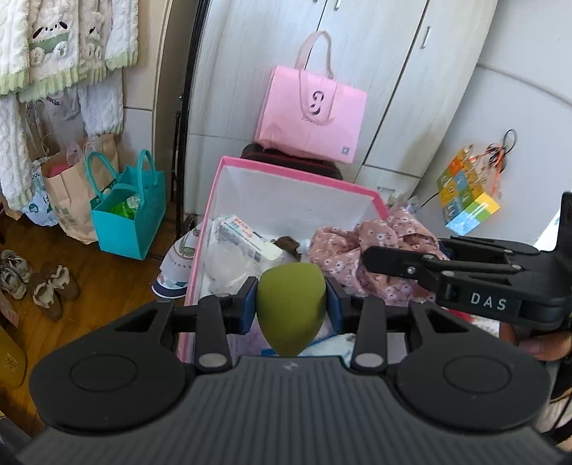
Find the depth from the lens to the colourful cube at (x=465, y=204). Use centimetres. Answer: 75.4
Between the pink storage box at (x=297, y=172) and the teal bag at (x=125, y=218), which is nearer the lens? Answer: pink storage box
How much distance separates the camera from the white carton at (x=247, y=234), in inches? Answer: 11.8
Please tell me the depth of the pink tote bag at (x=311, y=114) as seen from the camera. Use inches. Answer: 30.6
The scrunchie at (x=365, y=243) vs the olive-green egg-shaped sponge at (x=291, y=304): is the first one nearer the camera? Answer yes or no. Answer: No
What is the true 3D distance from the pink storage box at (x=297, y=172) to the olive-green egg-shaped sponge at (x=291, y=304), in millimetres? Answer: 207
